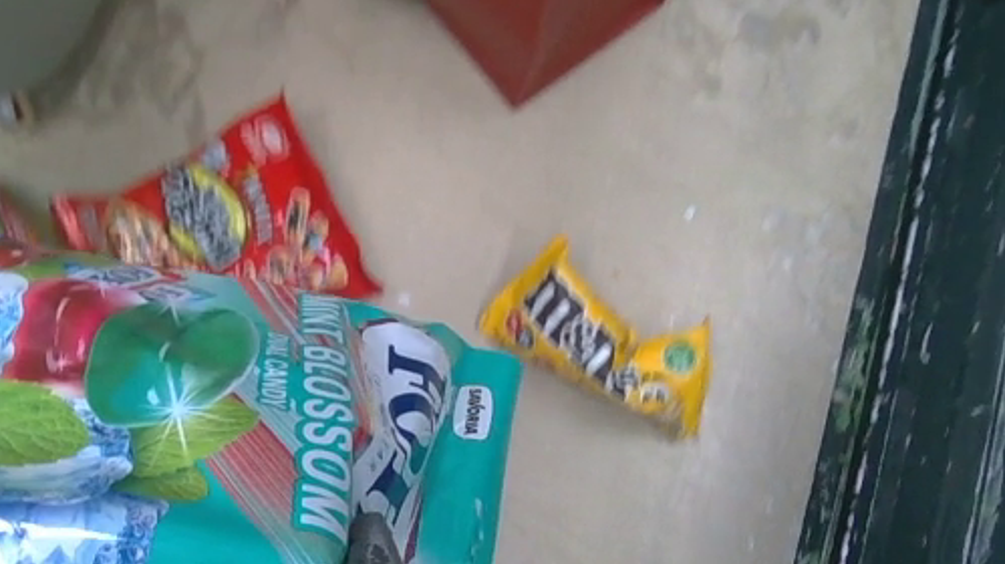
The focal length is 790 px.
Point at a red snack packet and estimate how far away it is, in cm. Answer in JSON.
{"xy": [246, 208], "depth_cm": 38.6}
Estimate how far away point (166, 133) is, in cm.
43.5
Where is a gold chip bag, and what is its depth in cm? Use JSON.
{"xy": [550, 319], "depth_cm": 38.0}
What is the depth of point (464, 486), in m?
0.18
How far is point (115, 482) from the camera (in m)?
0.13
